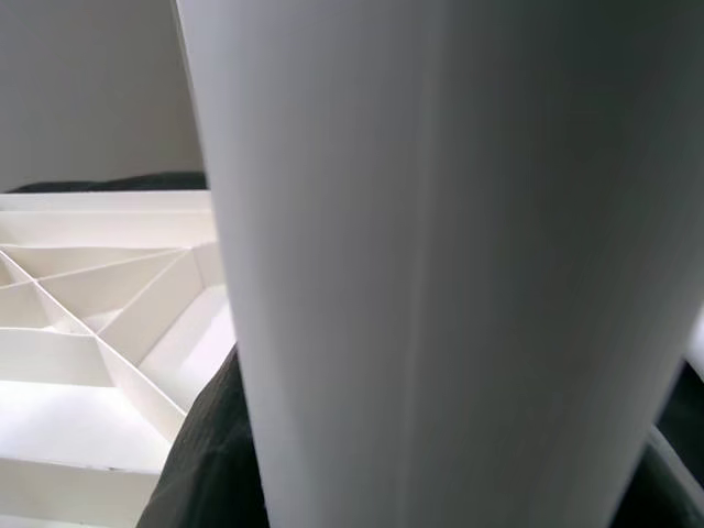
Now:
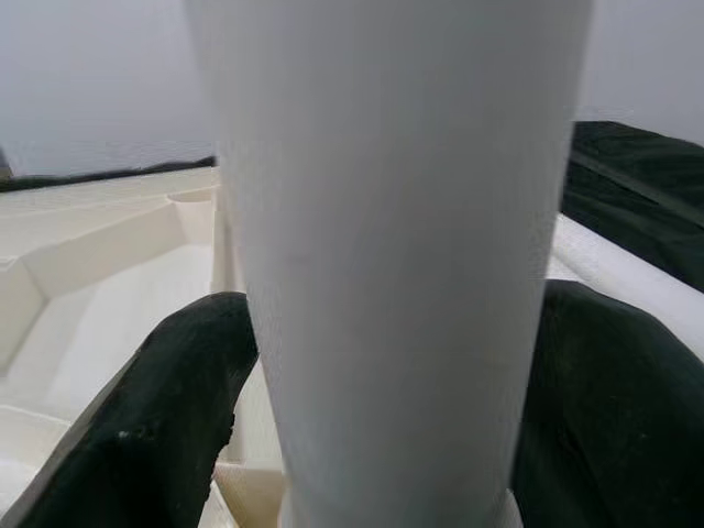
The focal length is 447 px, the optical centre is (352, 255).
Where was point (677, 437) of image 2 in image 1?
out of view
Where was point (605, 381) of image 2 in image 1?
out of view
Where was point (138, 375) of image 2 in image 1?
on the gripper
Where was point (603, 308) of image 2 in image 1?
on the gripper
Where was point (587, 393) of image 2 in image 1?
out of view
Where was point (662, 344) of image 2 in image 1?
on the gripper
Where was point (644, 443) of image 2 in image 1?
out of view
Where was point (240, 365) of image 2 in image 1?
on the gripper
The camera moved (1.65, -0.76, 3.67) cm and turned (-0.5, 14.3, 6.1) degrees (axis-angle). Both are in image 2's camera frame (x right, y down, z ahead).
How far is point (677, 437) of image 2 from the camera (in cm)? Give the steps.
In image 1: out of view, so can't triangulate
Depth by eye: about 5.5 cm
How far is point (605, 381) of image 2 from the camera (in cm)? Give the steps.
In image 1: out of view, so can't triangulate
Depth by eye: about 6.4 cm
